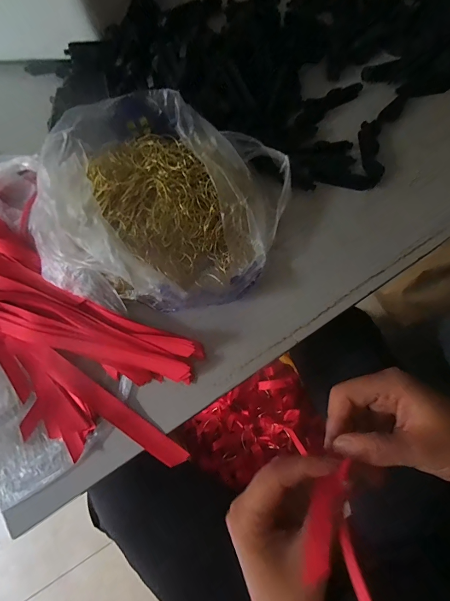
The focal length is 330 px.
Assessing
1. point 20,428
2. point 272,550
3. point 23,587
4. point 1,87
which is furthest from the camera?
point 23,587

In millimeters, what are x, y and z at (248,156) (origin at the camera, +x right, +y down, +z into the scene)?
(24, -153, 363)

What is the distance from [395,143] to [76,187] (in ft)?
1.181

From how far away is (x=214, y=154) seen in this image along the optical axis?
0.342m

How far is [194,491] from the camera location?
44.8 cm

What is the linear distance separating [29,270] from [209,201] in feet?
0.644

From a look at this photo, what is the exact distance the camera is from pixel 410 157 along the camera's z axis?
394 mm

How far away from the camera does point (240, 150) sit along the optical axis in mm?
364

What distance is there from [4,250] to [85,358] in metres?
0.140

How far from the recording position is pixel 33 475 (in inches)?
11.65

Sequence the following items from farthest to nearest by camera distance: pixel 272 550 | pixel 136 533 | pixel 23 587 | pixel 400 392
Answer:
pixel 23 587
pixel 136 533
pixel 400 392
pixel 272 550

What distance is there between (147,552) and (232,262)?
1.205 feet

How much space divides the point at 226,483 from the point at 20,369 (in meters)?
0.315

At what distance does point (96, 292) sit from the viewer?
0.333m

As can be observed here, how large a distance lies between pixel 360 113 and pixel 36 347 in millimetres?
457

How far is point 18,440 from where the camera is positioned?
0.306m

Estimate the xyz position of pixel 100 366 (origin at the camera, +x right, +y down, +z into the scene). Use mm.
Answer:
(-123, 65, 328)

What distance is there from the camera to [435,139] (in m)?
0.398

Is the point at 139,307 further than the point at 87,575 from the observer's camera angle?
No

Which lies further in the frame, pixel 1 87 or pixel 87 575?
pixel 87 575

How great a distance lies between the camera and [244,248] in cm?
35.3

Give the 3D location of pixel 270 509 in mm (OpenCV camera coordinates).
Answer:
(29, 135, 213)

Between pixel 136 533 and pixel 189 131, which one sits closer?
pixel 189 131
